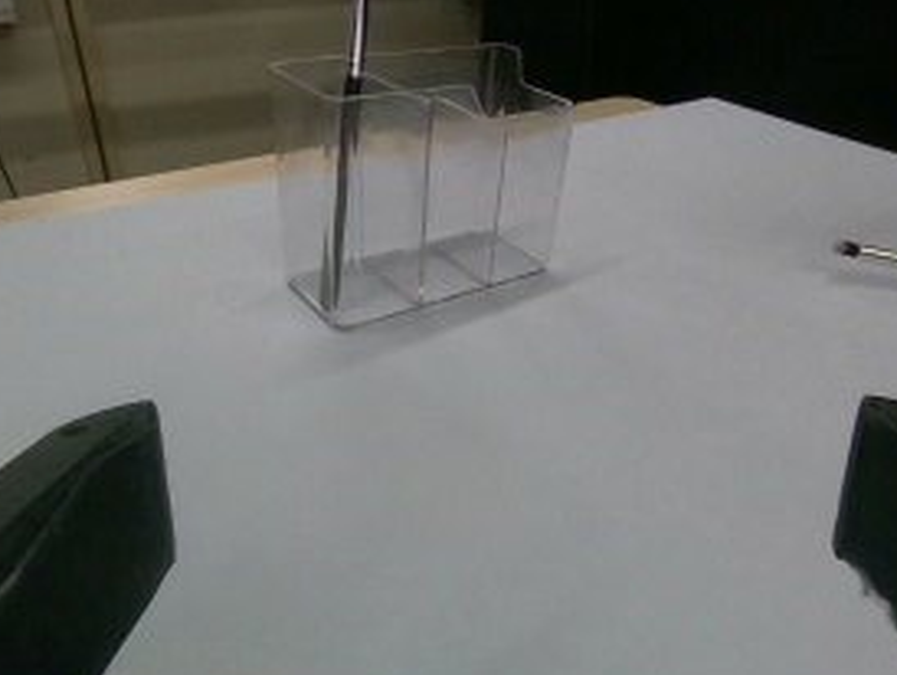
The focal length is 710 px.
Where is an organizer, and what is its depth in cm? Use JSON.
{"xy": [440, 149], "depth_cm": 29.1}
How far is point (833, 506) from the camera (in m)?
0.244
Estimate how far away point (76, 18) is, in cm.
128.1
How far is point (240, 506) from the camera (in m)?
0.229
